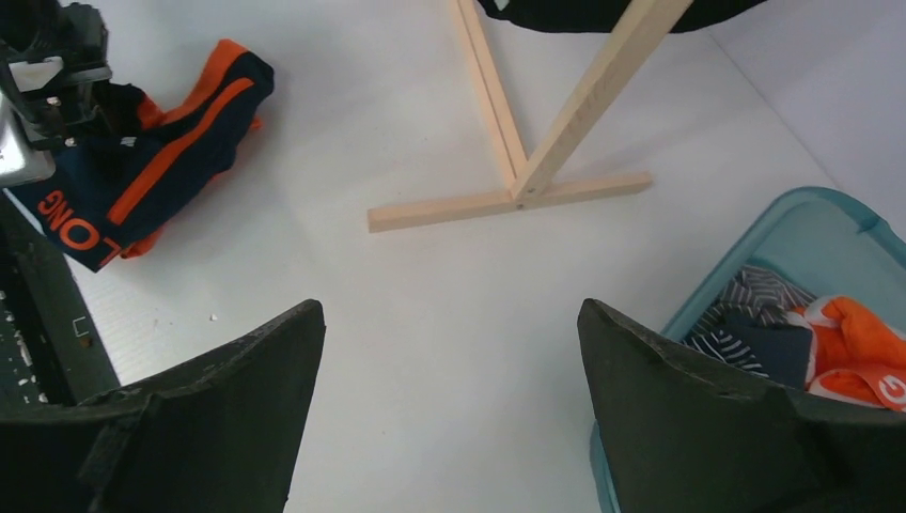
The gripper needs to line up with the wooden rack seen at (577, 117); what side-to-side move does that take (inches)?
right by 3.1
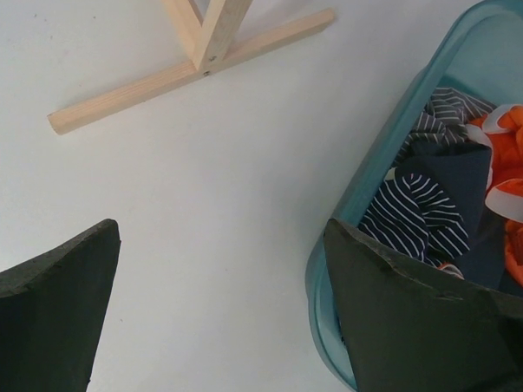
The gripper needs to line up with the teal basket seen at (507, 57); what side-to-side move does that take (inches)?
right by 10.9
